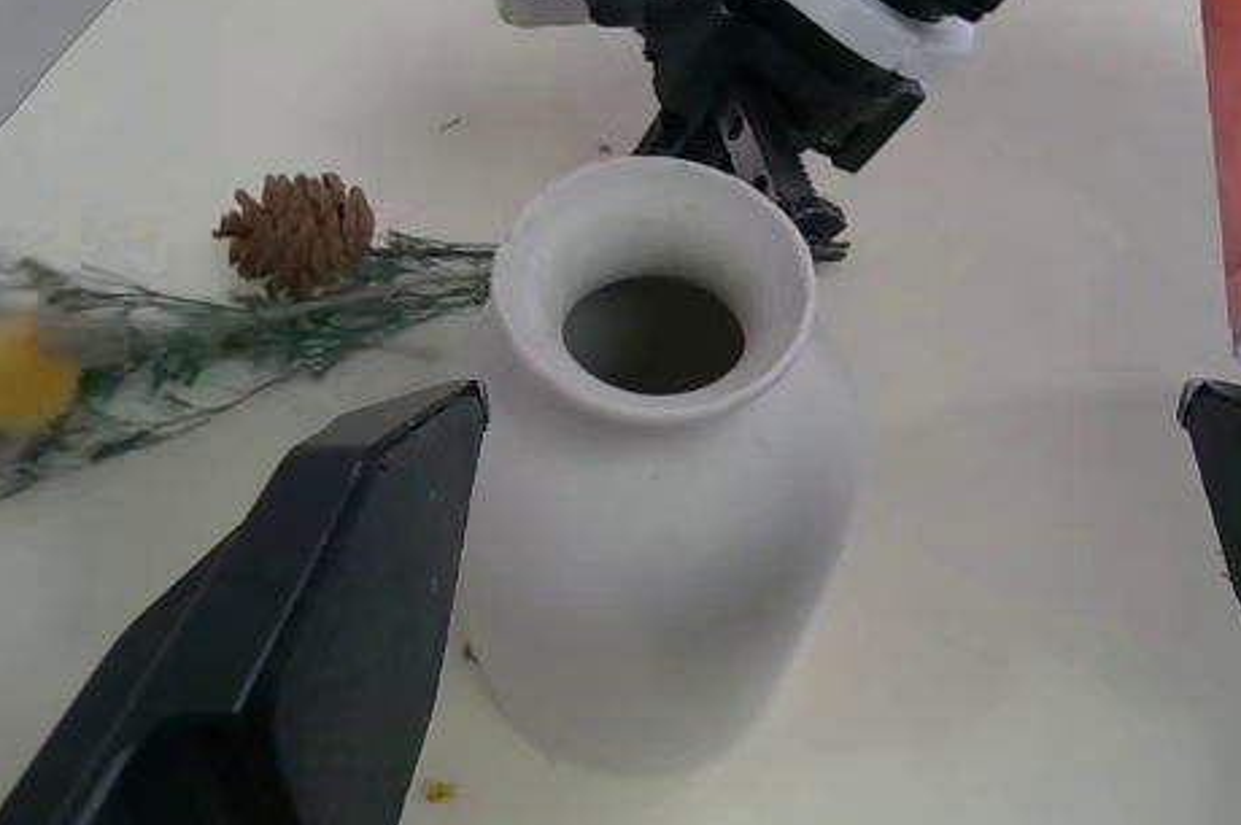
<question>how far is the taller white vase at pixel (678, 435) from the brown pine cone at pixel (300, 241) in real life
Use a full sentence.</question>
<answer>The distance separating the brown pine cone at pixel (300, 241) and the taller white vase at pixel (678, 435) is roughly 0.196 meters.</answer>
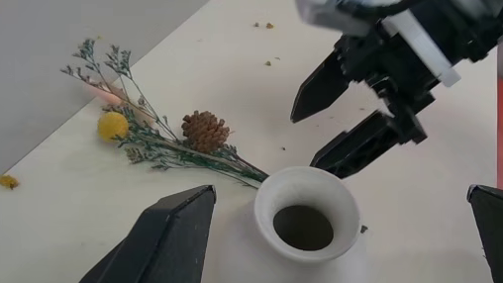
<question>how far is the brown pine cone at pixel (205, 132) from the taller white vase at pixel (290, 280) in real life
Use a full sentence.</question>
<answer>The distance separating the taller white vase at pixel (290, 280) and the brown pine cone at pixel (205, 132) is roughly 0.198 meters.</answer>
